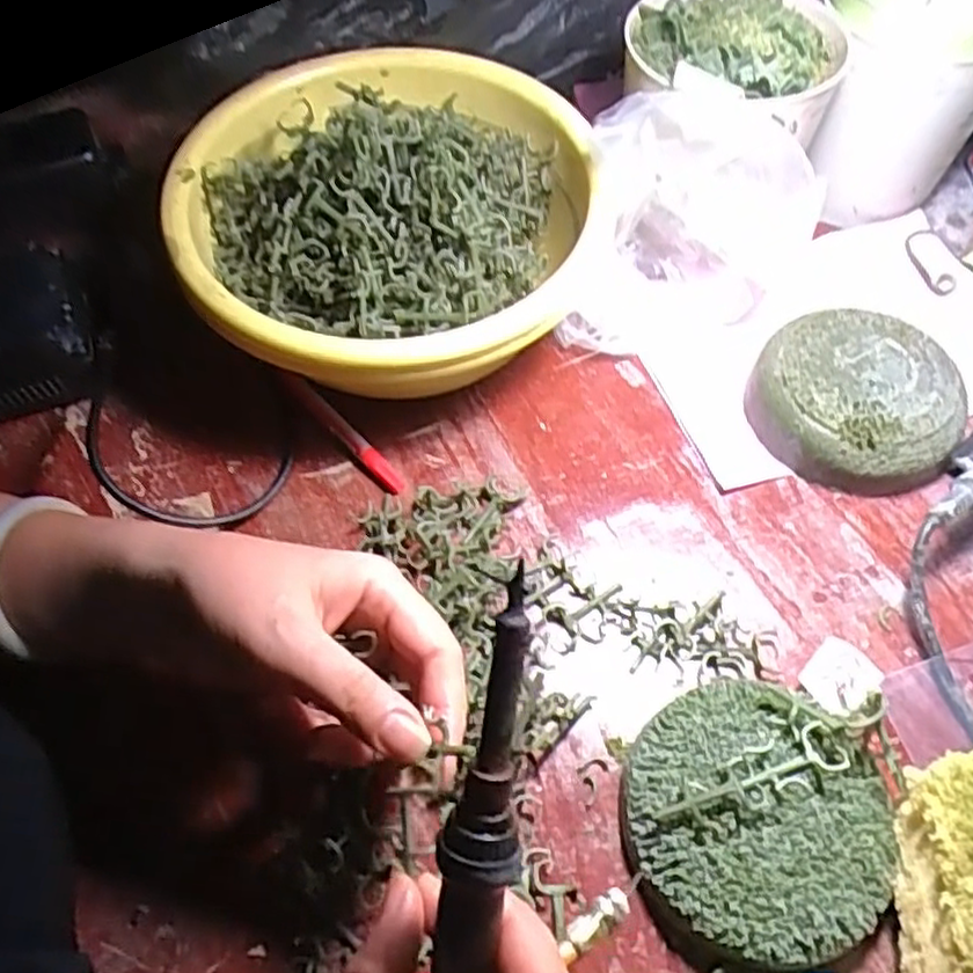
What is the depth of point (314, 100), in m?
0.383
